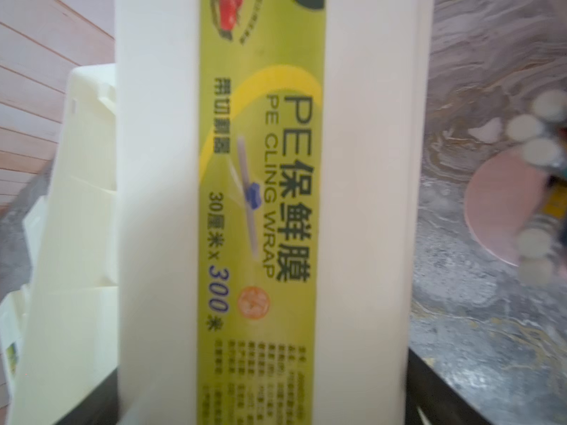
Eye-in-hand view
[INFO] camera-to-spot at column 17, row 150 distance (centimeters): 46.5
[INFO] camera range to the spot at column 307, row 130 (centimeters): 5.8
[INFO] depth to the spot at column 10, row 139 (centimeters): 43.9
